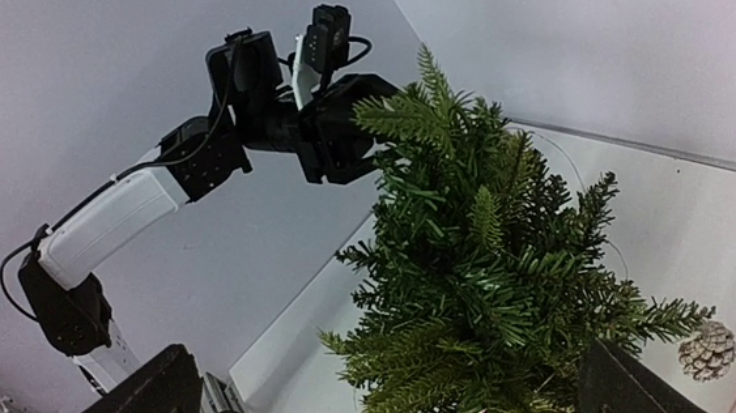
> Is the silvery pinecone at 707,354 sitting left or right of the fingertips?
right
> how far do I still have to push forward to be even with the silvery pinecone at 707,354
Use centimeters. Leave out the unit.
7.5
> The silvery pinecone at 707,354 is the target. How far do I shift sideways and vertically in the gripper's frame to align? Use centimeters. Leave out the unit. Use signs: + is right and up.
20.7, -13.0
